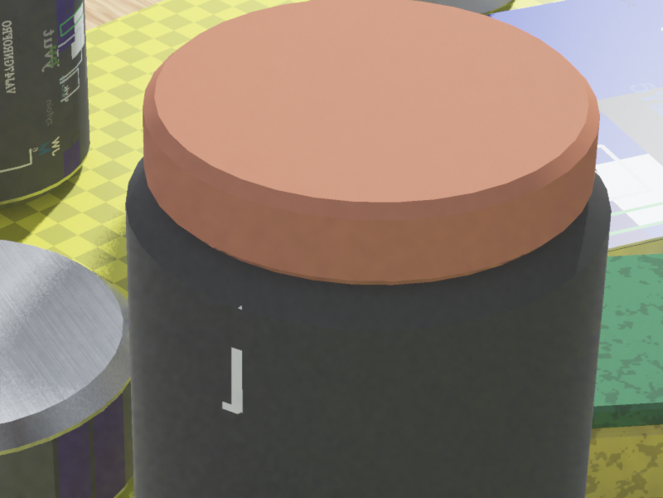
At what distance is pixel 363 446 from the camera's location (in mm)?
385

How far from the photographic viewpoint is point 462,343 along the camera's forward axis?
377mm

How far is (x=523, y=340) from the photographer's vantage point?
0.384 meters

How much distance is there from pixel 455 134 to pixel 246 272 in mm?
40

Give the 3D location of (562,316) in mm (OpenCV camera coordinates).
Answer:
(37, 11, 389)

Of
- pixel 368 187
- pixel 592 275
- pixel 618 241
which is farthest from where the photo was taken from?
pixel 618 241

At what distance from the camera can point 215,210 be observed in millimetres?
376

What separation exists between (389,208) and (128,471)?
18.1cm

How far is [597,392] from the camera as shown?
0.526 meters

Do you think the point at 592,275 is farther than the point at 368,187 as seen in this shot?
Yes

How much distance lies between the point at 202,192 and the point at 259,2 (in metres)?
0.380

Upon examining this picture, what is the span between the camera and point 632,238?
24.10 inches

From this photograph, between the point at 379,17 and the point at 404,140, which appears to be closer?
the point at 404,140

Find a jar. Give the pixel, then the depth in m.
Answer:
(365, 260), 0.370 m

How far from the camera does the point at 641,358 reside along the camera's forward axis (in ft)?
1.762

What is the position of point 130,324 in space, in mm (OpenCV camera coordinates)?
(-35, 13, 413)

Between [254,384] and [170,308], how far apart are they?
0.019m

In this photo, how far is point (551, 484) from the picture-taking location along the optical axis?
408 millimetres
